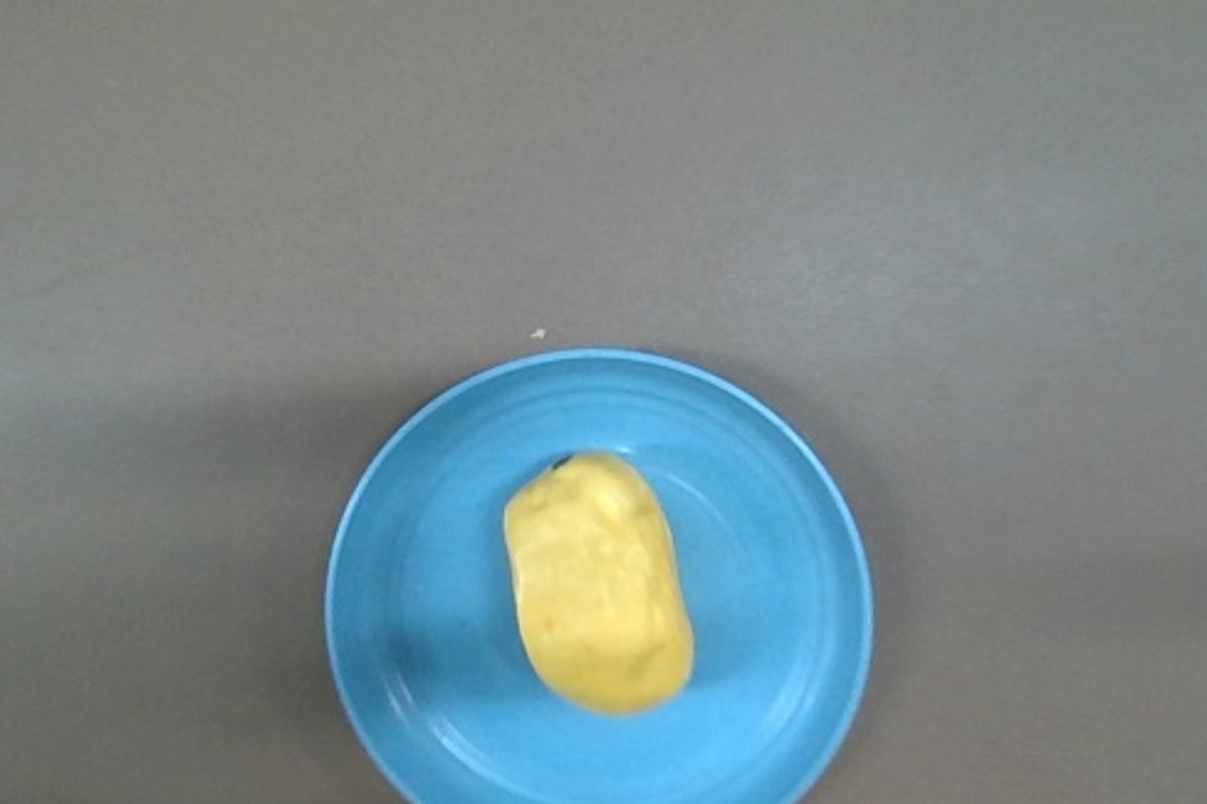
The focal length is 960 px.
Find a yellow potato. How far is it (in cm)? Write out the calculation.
Pixel: (604, 622)
Edges: (568, 460), (624, 713)
Apparent size = √((624 − 568)² + (713 − 460)²) = 259 px
Physical size ≈ 9.0 cm
Distance = focal length × physical size / apparent size = 960 × 9.0 / 259 = 33.4 cm
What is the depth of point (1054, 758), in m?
0.371
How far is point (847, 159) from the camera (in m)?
0.333
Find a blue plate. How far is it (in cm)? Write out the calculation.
Pixel: (555, 787)
Edges: (327, 613), (871, 613)
Apparent size = 871 − 327 = 544 px
Physical size ≈ 19.6 cm
Distance = focal length × physical size / apparent size = 960 × 19.6 / 544 = 34.6 cm
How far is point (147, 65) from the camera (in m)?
0.334
